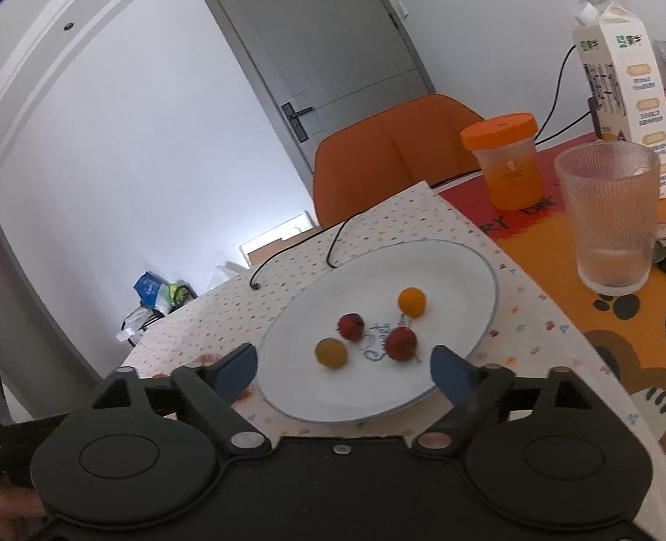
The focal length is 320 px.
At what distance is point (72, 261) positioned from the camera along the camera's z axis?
1856mm

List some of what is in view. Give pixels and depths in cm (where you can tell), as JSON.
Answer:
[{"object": "white plate", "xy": [453, 272], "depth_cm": 25.9}, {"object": "orange-lidded jar", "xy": [504, 161], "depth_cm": 31.5}, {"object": "milk carton", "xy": [619, 80]}, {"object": "ribbed glass", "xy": [609, 217]}]

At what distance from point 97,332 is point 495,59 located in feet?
10.282

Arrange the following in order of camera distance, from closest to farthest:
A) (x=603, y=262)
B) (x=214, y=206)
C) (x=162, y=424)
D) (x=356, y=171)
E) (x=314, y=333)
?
(x=162, y=424)
(x=603, y=262)
(x=314, y=333)
(x=356, y=171)
(x=214, y=206)

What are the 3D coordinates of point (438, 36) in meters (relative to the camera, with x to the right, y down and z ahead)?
(0.449, -1.027, 1.057)

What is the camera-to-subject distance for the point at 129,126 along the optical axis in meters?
1.513

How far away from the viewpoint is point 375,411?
167mm

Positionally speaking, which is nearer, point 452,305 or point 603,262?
point 603,262

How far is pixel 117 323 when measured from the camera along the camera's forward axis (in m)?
2.095

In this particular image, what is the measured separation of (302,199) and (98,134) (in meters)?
1.461

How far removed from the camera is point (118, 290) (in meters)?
1.972

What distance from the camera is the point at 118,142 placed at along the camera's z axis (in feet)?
5.072

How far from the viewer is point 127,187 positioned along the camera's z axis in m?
1.674

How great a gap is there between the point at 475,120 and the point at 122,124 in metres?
1.936

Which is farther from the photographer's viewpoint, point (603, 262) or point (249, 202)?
point (249, 202)

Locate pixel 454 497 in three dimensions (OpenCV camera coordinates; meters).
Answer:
(0.020, 0.037, 0.040)

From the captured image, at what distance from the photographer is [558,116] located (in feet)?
2.185

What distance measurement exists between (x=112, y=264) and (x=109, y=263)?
0.033m
